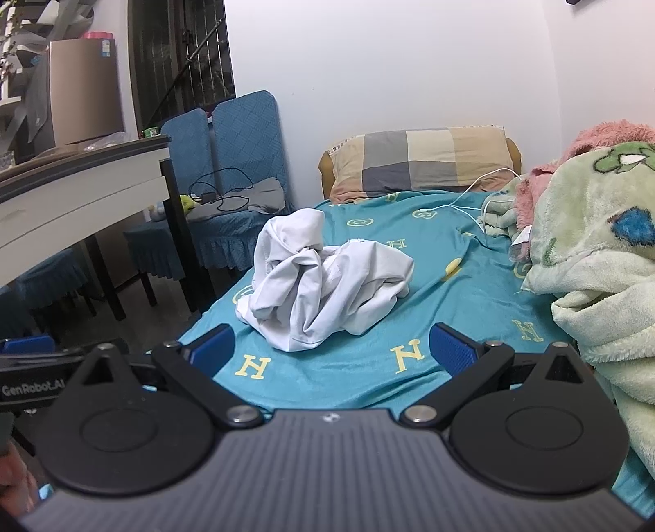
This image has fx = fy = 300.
Depth reading at point [510, 418]? Reply in plain English. Depth: 4.8cm.
At what distance from the camera does point [181, 71] appear? Reply in plain English. 143.1cm, roughly.
How far apart are point [327, 202] and point [365, 274] in real space, point to point? Reply in plain English. Close to 78.1cm.
Point [365, 274] or point [548, 95]: which one is nearer the camera? Reply in plain English. Going with point [365, 274].
How far apart are point [548, 95] and point [181, 71] in real space, point to point? Reply in plain English. approx 197.7cm
